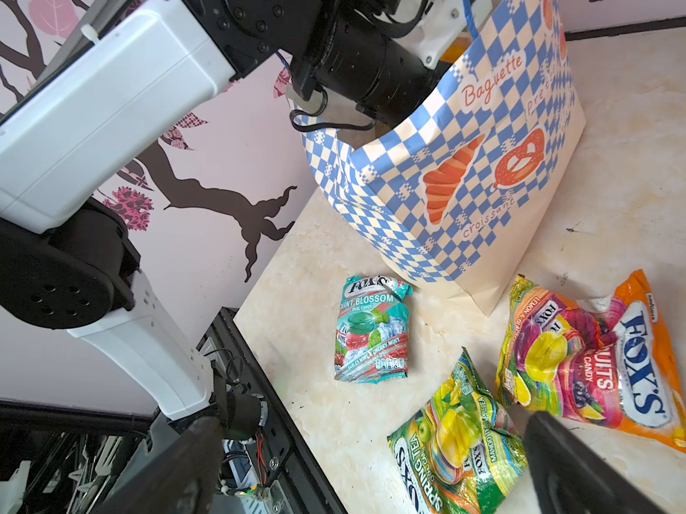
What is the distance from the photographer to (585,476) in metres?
0.065

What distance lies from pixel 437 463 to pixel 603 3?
62.9cm

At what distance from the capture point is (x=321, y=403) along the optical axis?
0.484 metres

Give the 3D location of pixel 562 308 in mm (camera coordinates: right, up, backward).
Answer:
(210, -46, -284)

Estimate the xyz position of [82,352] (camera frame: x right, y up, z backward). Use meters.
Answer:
(-0.508, -0.177, -0.678)

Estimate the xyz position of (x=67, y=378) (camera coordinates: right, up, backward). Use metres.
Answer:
(-0.536, -0.224, -0.679)

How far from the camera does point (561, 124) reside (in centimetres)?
28.7

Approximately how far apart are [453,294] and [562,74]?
0.225 metres

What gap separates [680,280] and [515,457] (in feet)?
0.715

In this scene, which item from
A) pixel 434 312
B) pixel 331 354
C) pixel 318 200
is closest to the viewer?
pixel 434 312

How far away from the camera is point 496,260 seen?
32.2 cm

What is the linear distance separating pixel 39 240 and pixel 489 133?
0.336 metres

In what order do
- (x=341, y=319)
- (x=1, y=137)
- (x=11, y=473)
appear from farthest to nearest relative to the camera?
(x=11, y=473)
(x=341, y=319)
(x=1, y=137)

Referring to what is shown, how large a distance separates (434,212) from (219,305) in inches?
26.69

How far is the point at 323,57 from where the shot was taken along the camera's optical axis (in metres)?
0.226

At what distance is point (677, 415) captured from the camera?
222 mm

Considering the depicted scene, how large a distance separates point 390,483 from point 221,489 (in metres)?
0.300

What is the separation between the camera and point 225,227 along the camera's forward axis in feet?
2.444

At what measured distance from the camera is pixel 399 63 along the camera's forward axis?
0.250 metres

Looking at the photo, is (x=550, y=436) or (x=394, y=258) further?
(x=394, y=258)

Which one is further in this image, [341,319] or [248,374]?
[248,374]

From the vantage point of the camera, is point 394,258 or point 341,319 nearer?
point 394,258

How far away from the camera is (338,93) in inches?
10.05
